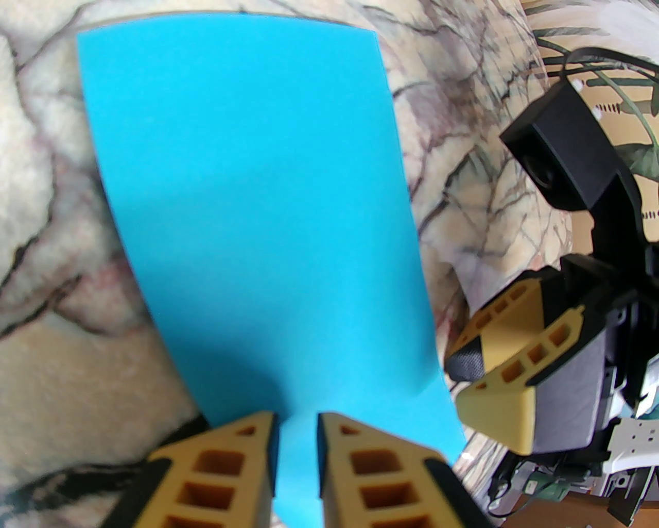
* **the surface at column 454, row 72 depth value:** 6.0 inches.
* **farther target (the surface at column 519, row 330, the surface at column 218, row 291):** The surface at column 519, row 330.
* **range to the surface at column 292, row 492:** 3.8 inches.
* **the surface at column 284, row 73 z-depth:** 3.5 inches.
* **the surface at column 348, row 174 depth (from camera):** 4.1 inches.
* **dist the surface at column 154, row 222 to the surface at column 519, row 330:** 6.4 inches.
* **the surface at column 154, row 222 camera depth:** 2.8 inches.
